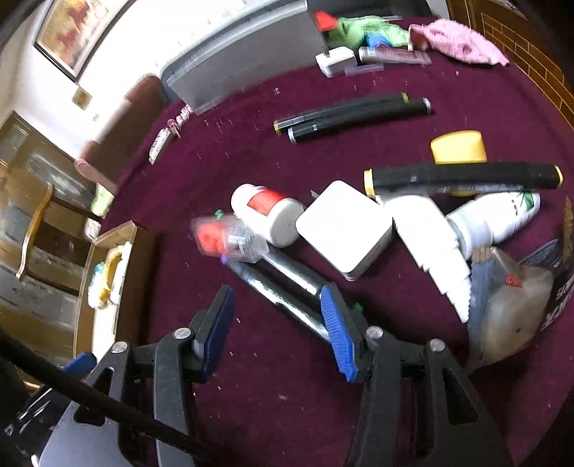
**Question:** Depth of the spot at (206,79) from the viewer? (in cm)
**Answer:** 30.5cm

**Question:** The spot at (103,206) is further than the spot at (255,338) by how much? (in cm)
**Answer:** 155.8cm

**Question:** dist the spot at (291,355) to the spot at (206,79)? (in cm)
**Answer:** 41.6cm

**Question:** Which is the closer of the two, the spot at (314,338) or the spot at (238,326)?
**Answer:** the spot at (314,338)

